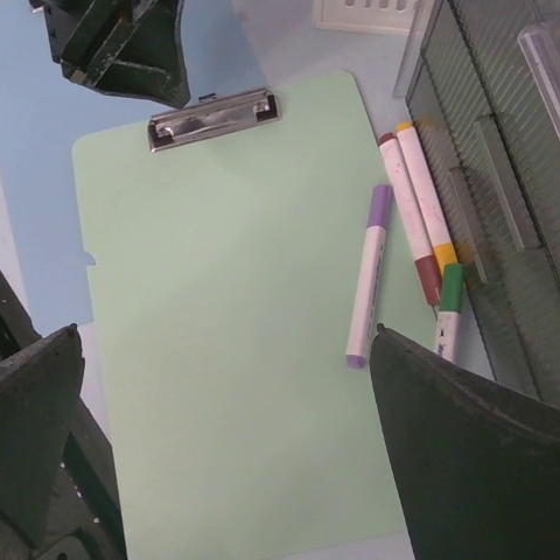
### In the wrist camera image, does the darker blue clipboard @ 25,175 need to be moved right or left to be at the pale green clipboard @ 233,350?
right

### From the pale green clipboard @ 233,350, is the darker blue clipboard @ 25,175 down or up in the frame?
up

